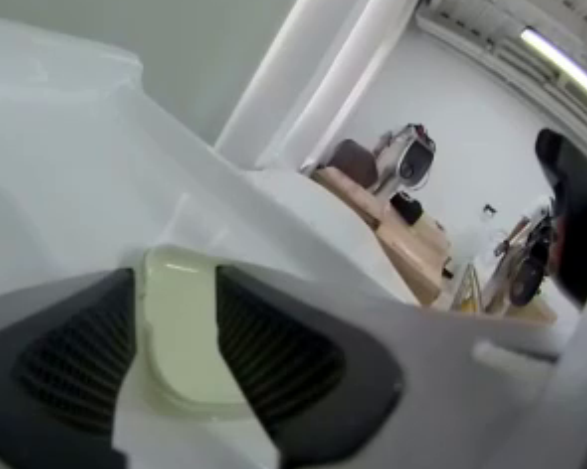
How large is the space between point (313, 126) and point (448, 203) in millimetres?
2159

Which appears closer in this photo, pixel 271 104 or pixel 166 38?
pixel 166 38

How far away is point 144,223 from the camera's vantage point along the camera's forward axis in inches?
7.15

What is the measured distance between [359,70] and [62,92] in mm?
1943

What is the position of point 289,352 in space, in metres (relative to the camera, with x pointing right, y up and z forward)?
(0.000, -0.031, 0.085)

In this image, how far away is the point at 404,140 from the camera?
2.622 m

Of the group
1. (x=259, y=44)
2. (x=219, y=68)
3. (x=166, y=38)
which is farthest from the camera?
(x=259, y=44)

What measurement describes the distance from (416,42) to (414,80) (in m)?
0.436

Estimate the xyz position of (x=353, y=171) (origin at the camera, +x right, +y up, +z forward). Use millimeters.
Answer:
(440, 433, 2250)

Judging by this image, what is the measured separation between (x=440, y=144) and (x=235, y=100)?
298.0 centimetres

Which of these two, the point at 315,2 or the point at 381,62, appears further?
the point at 381,62

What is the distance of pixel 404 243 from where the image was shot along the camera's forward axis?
1.910 meters

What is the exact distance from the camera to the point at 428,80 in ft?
10.197

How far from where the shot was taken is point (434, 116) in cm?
320.9

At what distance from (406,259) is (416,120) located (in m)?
2.080

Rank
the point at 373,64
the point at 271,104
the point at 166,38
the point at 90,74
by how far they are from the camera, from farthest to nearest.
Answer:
the point at 373,64 > the point at 271,104 > the point at 166,38 > the point at 90,74

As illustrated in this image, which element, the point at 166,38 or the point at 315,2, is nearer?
the point at 166,38

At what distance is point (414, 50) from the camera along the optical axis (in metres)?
3.018

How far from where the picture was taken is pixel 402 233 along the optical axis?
6.496 feet

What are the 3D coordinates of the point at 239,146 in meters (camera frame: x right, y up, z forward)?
(-0.183, 0.312, 1.047)

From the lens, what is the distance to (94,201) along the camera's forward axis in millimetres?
159

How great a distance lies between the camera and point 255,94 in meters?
0.955

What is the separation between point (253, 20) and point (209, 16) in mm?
207
